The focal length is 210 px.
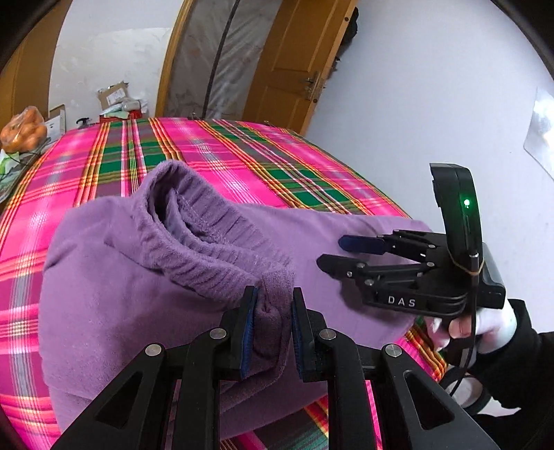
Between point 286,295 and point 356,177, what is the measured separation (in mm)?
468

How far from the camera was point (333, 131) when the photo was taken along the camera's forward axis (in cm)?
120.8

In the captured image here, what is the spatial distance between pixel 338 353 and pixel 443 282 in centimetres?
10.9

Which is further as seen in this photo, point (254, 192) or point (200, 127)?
point (200, 127)

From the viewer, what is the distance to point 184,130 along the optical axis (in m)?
0.417

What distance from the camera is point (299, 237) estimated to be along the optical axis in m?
0.216

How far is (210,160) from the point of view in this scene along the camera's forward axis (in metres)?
0.323

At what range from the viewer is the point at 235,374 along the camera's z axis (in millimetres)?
60

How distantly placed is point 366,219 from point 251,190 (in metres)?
0.171

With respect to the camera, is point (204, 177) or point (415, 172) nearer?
point (204, 177)

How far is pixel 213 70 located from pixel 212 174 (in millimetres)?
1800

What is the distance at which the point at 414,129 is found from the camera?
78.7cm

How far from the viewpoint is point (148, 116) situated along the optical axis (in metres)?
1.178

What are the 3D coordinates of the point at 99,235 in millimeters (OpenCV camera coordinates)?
(-134, -2, 123)

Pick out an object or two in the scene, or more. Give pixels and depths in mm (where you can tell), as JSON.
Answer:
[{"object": "ribbed elastic waistband", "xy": [214, 249], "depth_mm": 134}, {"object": "black sleeve", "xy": [517, 365]}]

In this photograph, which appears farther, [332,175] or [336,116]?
[336,116]

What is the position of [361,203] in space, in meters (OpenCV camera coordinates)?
(0.162, -0.064, 0.375)

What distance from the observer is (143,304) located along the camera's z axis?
0.111 m
